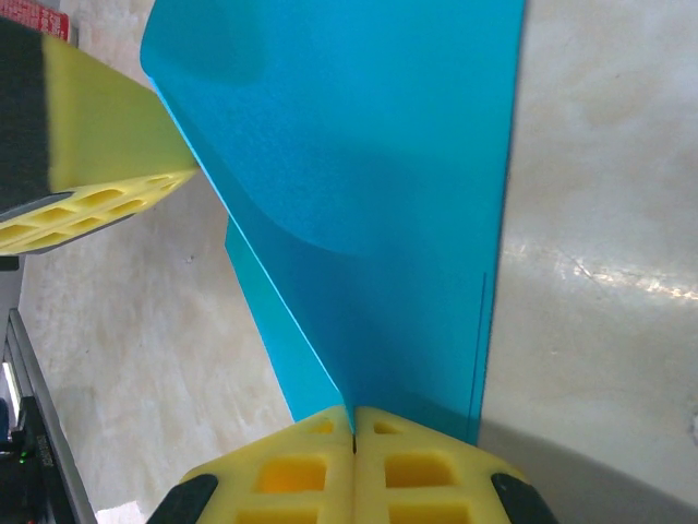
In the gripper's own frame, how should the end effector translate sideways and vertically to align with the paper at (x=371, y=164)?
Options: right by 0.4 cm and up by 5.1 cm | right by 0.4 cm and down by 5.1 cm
right by 0.4 cm and up by 5.1 cm
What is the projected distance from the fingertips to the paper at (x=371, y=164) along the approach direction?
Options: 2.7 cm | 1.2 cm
2.7 cm
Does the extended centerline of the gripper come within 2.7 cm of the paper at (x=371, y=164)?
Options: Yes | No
No
